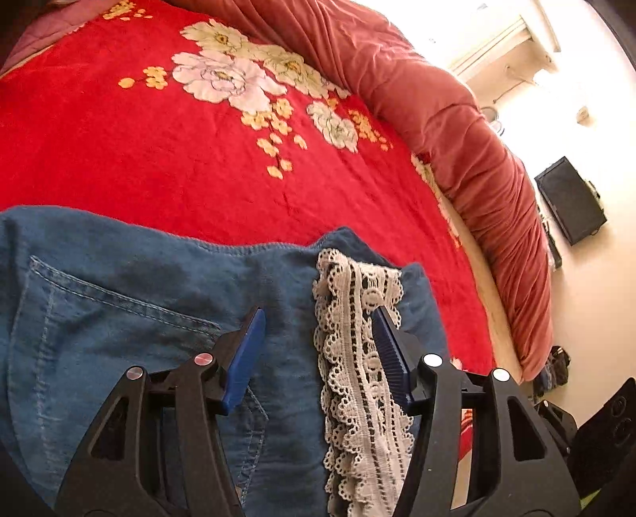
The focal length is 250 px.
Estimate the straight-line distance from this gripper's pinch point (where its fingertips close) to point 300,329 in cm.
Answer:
1.5

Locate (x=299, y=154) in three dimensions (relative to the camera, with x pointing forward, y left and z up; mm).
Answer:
(246, 19, 107)

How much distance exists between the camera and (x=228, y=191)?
0.166 metres

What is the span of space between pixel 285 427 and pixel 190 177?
16.7cm

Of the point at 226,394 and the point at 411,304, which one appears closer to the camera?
the point at 226,394

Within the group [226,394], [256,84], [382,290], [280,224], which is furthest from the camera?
[256,84]

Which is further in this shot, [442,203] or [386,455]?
[442,203]

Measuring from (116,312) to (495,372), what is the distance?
14.6 centimetres

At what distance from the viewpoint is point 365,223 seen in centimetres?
27.0

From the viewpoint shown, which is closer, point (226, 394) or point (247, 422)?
point (226, 394)

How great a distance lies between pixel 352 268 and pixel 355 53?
0.516 m

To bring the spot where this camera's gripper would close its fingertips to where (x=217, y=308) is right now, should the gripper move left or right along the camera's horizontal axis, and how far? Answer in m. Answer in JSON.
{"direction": "left", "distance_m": 0.049}

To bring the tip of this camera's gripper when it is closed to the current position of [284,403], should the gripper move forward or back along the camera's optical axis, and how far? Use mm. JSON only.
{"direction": "back", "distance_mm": 22}

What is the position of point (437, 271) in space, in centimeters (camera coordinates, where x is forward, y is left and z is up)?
(34.4, -18.3, -2.5)

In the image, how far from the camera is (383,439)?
10.9cm

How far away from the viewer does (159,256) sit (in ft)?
0.318

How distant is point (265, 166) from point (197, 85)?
134 mm

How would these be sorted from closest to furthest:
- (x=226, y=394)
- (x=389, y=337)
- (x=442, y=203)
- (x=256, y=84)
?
(x=226, y=394)
(x=389, y=337)
(x=256, y=84)
(x=442, y=203)

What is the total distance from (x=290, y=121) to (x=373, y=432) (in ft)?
1.033

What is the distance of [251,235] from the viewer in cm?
16.3

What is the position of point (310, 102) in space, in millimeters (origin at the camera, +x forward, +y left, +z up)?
(334, 12, 241)

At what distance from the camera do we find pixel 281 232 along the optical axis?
181 mm

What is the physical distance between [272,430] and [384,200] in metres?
0.315

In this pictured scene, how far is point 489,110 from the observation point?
2.186 meters

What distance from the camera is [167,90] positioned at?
0.542 feet

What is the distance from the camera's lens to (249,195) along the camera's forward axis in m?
0.177

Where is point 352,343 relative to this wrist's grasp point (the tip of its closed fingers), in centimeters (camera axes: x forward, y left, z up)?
(0.7, -2.1, -1.8)
